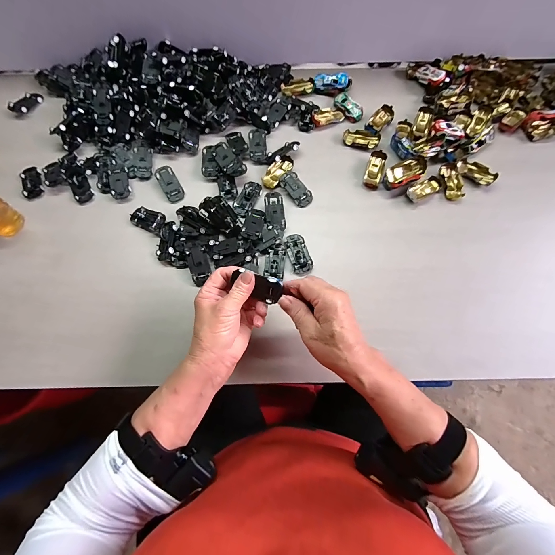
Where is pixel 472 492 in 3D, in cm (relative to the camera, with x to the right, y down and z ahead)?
(17.2, 19.0, 24.9)

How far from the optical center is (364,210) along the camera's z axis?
463mm

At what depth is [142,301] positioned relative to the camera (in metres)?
0.41

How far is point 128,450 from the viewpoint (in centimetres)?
28.1

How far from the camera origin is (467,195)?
1.518ft

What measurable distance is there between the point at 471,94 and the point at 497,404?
1057 mm

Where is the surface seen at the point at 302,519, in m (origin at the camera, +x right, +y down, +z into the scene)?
(0.019, 0.184, 0.214)

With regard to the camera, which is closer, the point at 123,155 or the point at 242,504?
the point at 242,504

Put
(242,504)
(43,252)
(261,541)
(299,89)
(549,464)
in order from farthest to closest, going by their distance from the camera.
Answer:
(549,464)
(299,89)
(43,252)
(242,504)
(261,541)

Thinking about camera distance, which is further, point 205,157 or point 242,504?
point 205,157

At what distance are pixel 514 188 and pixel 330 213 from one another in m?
0.30

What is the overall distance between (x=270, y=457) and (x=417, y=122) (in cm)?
58.6

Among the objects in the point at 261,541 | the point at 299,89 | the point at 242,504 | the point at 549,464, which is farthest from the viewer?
the point at 549,464

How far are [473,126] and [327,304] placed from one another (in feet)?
1.56

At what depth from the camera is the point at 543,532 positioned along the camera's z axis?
0.734ft

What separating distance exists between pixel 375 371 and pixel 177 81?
54.9cm

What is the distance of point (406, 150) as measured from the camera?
47.2cm

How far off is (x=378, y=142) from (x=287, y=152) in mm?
160

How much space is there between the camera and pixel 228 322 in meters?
0.30

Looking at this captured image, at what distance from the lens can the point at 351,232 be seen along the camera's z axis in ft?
1.49

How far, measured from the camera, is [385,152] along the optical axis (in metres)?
0.49

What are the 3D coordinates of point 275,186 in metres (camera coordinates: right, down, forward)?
(-0.004, -0.154, 0.476)

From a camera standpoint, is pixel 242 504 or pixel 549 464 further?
pixel 549 464
